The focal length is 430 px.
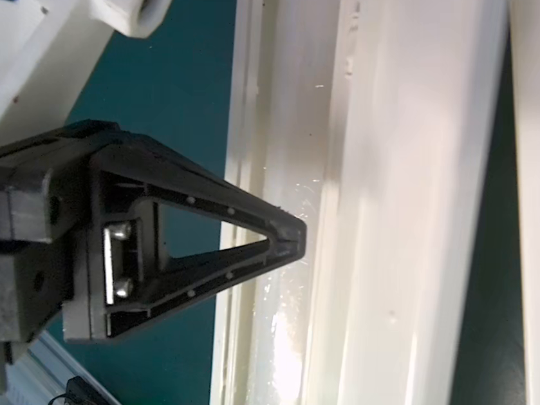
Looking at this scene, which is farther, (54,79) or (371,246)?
(371,246)

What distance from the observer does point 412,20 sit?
0.578ft

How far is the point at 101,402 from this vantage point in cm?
52.6

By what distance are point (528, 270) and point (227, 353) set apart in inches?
7.49

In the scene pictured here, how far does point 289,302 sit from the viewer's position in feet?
0.825

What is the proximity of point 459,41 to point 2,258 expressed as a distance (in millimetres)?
166

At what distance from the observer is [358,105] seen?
204 millimetres

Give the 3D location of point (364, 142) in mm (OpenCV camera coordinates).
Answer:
(46, -27, 202)

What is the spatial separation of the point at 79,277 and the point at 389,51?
147 mm

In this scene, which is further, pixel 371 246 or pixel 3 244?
pixel 371 246

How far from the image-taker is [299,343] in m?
0.248

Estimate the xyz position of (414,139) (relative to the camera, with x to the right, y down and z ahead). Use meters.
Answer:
(0.062, -0.026, 0.176)

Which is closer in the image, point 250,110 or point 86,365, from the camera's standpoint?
point 250,110

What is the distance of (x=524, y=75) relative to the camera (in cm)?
14.5

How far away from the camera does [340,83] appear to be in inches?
8.40

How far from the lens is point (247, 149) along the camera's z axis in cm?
26.2

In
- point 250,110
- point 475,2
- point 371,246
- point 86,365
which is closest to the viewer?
point 475,2

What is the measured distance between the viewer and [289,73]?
0.245 m

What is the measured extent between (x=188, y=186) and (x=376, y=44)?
0.330ft

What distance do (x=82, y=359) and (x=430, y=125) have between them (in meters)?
0.509

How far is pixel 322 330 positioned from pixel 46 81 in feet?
0.509

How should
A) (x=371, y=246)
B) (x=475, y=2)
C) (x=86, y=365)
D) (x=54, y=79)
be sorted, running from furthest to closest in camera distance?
(x=86, y=365) > (x=371, y=246) > (x=54, y=79) > (x=475, y=2)

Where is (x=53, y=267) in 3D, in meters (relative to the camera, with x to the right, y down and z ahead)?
(-0.068, 0.020, 0.166)
